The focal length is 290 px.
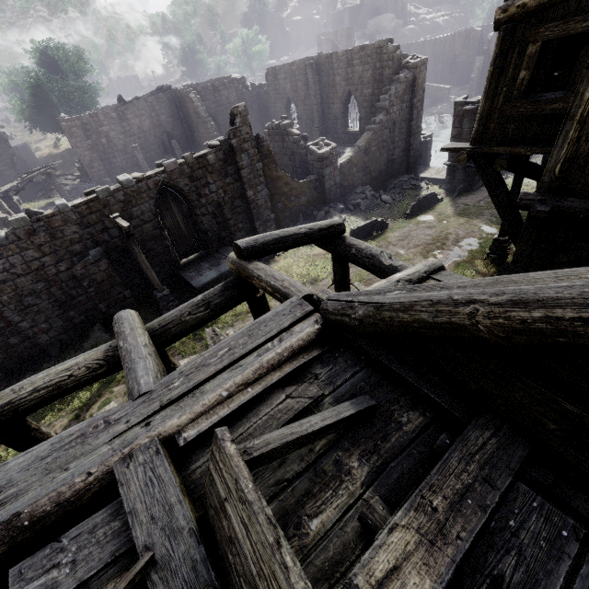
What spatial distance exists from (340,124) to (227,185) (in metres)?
17.9

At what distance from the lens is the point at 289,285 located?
166 inches

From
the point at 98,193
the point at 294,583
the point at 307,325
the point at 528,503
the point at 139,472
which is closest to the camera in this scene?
the point at 294,583

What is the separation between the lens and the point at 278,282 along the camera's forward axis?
4383mm

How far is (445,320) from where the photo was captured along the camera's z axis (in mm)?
1986

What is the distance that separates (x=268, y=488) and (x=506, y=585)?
1.61 metres

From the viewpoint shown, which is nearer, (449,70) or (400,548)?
(400,548)

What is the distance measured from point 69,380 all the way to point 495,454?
549cm

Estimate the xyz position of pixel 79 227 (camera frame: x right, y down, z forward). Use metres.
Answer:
(-8.61, -2.67, 11.80)

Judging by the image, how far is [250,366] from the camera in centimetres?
312

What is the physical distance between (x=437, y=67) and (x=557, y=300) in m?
69.2

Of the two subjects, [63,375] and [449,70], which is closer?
[63,375]

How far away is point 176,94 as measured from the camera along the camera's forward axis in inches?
1127

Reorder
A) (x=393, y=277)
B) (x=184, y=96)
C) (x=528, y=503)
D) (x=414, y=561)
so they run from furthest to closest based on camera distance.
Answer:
1. (x=184, y=96)
2. (x=393, y=277)
3. (x=528, y=503)
4. (x=414, y=561)

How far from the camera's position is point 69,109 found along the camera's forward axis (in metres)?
35.1

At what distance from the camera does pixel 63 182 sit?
1240 inches

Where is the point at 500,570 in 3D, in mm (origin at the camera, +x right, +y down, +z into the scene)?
(1195, 1601, 1711)

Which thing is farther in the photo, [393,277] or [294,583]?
[393,277]

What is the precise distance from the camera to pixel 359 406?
2.65 m

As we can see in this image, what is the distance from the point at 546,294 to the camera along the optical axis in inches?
58.1

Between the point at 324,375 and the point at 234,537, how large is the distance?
1.65 meters

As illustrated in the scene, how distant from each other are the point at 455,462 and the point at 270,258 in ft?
46.6

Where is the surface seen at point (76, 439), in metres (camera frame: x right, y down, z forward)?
(-2.03, 1.35, 2.75)
